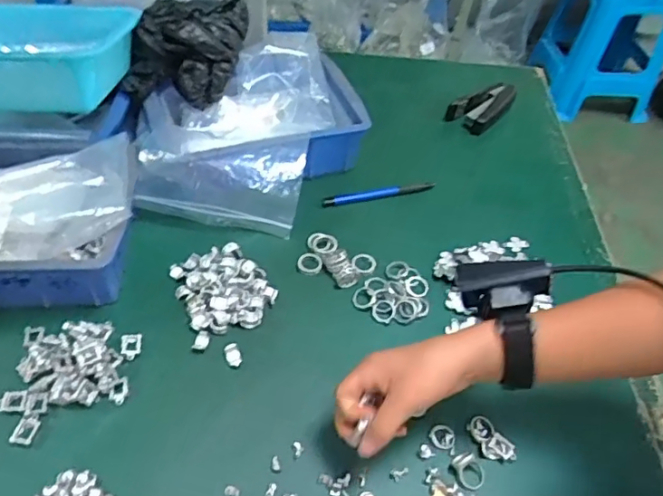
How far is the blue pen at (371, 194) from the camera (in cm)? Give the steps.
Edges: (321, 203), (434, 185)
Physical size across the line of sight ~ 14.0 cm
Size in pixels = sqrt((434 - 321)**2 + (203 - 185)**2) = 114 px
Focal length ~ 560 px
Depth = focal length * physical size / size in pixels = 560 * 14.0 / 114 = 68.8 cm
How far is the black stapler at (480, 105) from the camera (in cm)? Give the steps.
Edges: (443, 120), (516, 91)
Physical size across the line of sight ~ 11.3 cm
Size in pixels = sqrt((516 - 443)**2 + (120 - 91)**2) = 79 px
Depth = focal length * physical size / size in pixels = 560 * 11.3 / 79 = 80.1 cm
